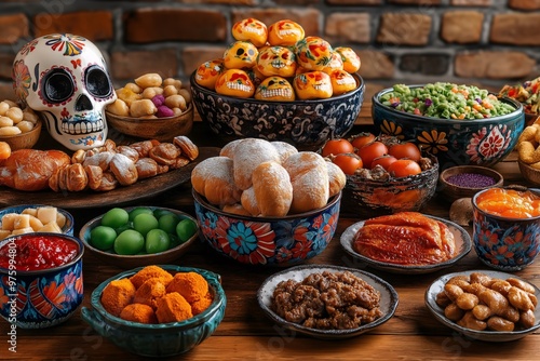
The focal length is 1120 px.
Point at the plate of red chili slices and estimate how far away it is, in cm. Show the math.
Location: (403, 264)
Edges: (346, 252), (470, 249)
Size in pixels = √((470 − 346)² + (252 − 249)²) = 124 px
True size ≈ 15.5 cm
Depth = focal length × true size / size in pixels = 1120 × 15.5 / 124 = 140.0 cm
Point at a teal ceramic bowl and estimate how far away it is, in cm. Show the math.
Location: (453, 133)
Edges: (374, 122), (516, 142)
Size in pixels = √((516 − 374)² + (142 − 122)²) = 143 px
True size ≈ 20.5 cm
Depth = focal length × true size / size in pixels = 1120 × 20.5 / 143 = 160.6 cm
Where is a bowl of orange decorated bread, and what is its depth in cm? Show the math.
Location: (279, 85)
Edges: (190, 81), (363, 90)
Size in pixels = √((363 − 190)² + (90 − 81)²) = 173 px
True size ≈ 24.8 cm
Depth = focal length × true size / size in pixels = 1120 × 24.8 / 173 = 160.6 cm
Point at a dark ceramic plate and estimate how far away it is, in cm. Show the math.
Location: (327, 334)
Edges: (257, 294), (396, 305)
Size in pixels = √((396 − 257)² + (305 − 294)²) = 139 px
True size ≈ 16.2 cm
Depth = focal length × true size / size in pixels = 1120 × 16.2 / 139 = 130.5 cm
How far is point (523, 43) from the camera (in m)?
2.07
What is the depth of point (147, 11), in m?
1.99
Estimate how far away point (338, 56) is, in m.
1.65
